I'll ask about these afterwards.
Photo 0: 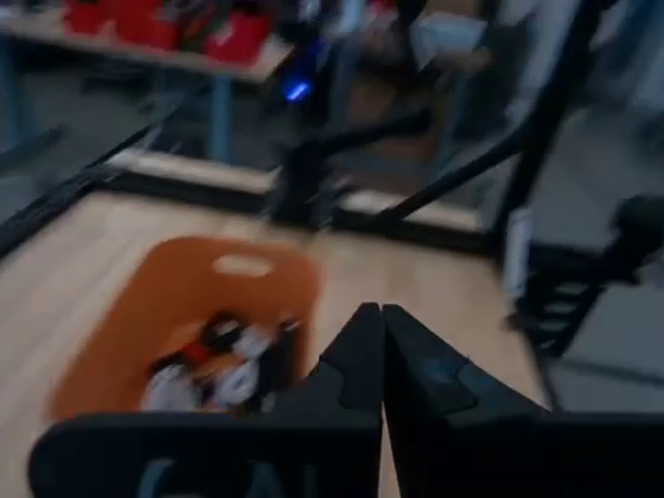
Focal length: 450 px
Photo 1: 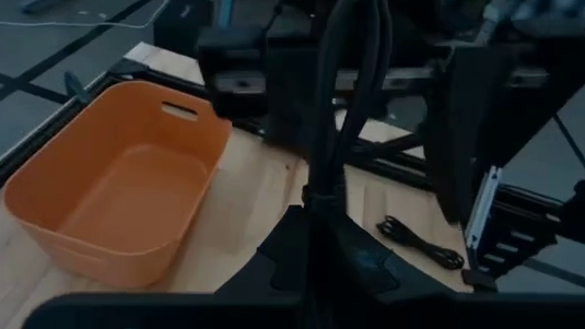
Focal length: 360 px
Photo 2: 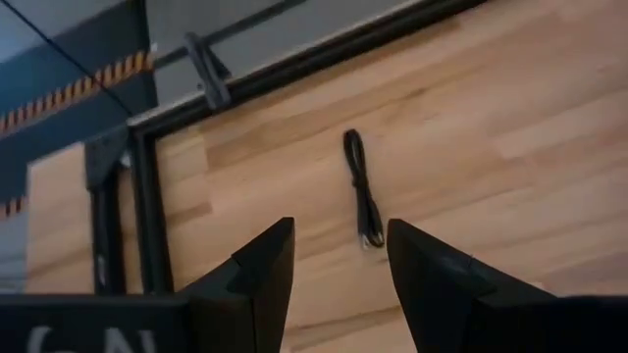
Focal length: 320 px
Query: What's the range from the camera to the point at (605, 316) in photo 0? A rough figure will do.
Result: 2.2 m
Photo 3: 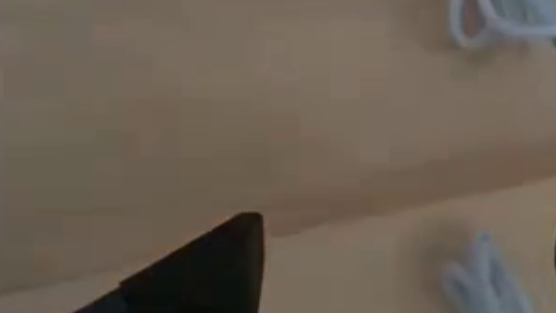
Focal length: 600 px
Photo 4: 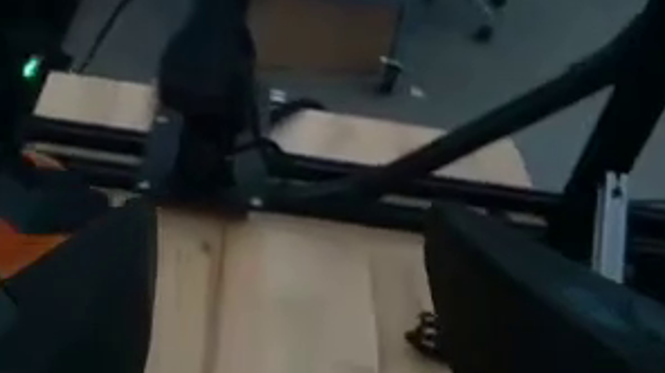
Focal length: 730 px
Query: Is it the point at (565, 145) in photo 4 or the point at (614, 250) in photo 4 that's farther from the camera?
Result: the point at (565, 145) in photo 4
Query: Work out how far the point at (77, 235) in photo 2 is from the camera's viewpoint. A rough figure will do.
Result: 0.4 m
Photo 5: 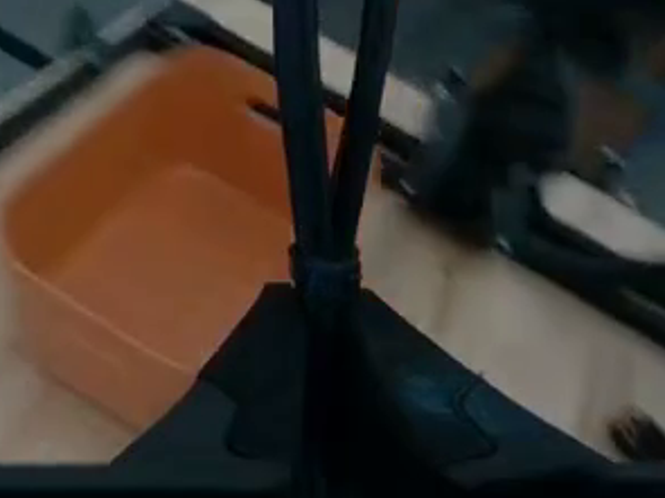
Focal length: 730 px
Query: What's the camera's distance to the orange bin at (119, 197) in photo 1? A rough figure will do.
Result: 0.5 m
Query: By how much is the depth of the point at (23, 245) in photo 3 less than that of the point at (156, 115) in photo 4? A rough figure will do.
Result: 0.6 m
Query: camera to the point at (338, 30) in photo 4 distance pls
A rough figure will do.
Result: 2.6 m
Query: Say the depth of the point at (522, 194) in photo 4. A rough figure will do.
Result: 0.8 m
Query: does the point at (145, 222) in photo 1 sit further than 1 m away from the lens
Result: no
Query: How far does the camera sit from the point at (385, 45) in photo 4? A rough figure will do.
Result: 2.7 m
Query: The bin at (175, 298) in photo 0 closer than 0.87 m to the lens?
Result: yes
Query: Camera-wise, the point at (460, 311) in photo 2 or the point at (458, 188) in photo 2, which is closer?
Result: the point at (460, 311) in photo 2
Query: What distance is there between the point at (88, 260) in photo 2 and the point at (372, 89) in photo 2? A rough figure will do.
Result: 0.4 m
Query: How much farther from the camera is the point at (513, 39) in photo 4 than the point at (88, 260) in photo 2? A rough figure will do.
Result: 2.8 m
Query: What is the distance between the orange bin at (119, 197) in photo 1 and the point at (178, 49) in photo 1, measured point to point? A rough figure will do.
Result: 1.9 m
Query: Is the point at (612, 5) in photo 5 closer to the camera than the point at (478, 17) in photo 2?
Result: no
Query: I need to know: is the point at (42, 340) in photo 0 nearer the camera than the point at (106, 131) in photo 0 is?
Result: yes
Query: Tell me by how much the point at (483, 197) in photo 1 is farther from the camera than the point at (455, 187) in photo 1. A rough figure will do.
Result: 0.5 m
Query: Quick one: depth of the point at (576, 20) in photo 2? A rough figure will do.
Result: 0.3 m
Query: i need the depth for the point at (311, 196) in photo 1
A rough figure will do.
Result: 0.1 m
